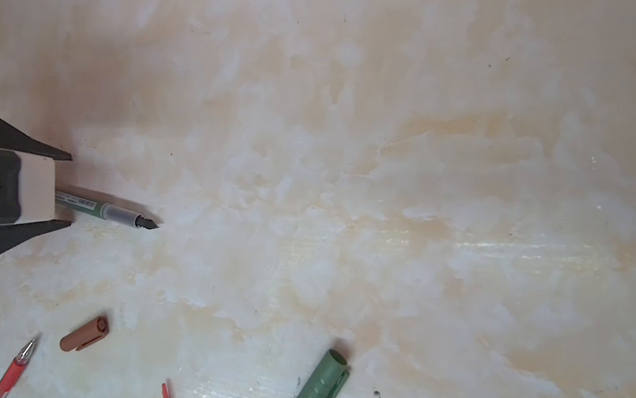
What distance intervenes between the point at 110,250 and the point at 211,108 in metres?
0.12

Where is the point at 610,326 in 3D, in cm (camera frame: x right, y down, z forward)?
(13.1, 5.5, 18.5)

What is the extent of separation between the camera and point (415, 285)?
0.21 m

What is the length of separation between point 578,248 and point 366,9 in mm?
158

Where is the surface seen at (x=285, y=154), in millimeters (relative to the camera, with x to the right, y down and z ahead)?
(-21, -25, 233)

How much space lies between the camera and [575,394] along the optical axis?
0.19 metres

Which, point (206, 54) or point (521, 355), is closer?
point (521, 355)

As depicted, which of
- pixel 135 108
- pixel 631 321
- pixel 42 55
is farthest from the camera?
pixel 42 55

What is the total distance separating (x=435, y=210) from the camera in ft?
0.68

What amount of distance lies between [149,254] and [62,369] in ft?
0.39

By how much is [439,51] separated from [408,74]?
1.8cm

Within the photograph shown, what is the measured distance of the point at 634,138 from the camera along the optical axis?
0.618 ft

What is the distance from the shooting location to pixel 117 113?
0.886 ft

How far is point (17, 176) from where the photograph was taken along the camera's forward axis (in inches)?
6.51

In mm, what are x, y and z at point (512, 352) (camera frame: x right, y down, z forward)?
(94, 71, 194)

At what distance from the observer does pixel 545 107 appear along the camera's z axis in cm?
19.9

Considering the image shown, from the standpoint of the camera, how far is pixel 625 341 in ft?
0.60

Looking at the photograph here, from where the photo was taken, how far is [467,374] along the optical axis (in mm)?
199

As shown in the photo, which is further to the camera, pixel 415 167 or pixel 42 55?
pixel 42 55

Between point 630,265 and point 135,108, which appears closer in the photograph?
point 630,265

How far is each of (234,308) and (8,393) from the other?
22.5cm

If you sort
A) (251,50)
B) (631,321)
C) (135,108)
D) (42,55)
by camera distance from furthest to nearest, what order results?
(42,55)
(135,108)
(251,50)
(631,321)

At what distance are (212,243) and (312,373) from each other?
98 mm
